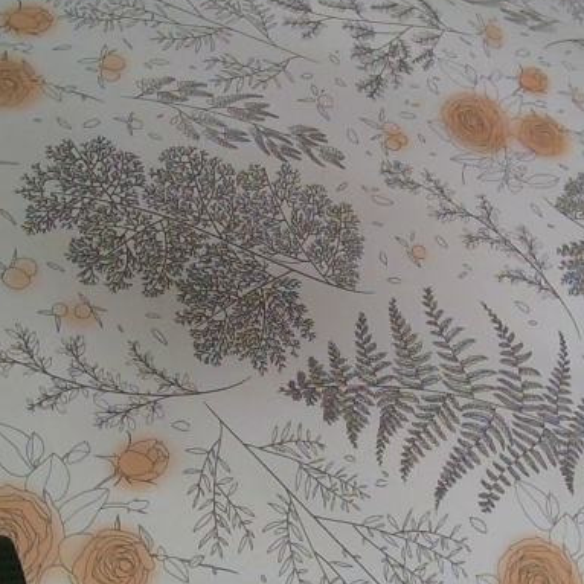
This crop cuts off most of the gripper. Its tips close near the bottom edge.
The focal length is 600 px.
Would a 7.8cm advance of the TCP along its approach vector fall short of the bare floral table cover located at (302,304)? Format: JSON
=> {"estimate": true}
